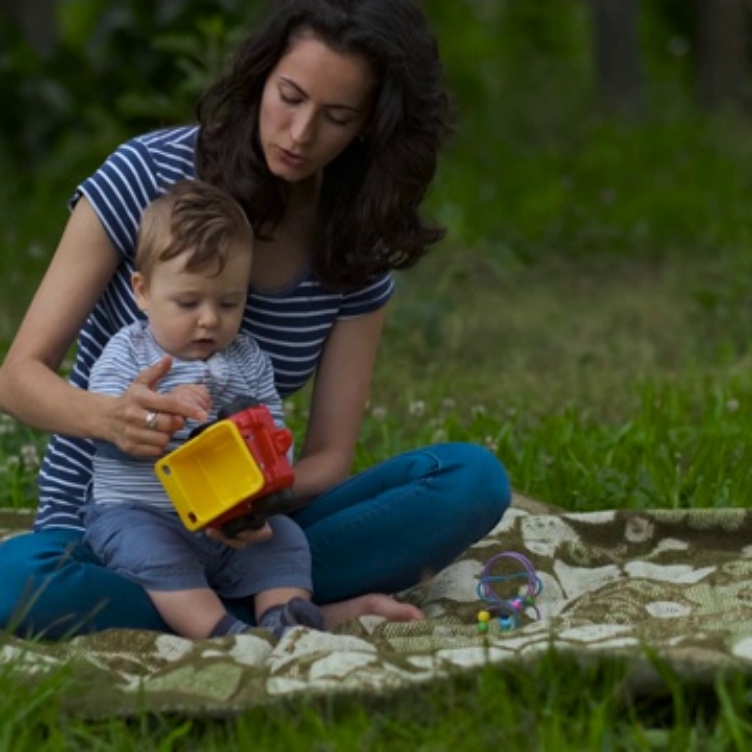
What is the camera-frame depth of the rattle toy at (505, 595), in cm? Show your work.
Edges: (509, 550), (509, 630)
Physical size across the view ≈ 15.8 cm
Apparent size = 630 - 550 = 80 px
Focal length ≈ 4010 px
Distance = focal length * physical size / apparent size = 4010 * 15.8 / 80 = 792.0 cm
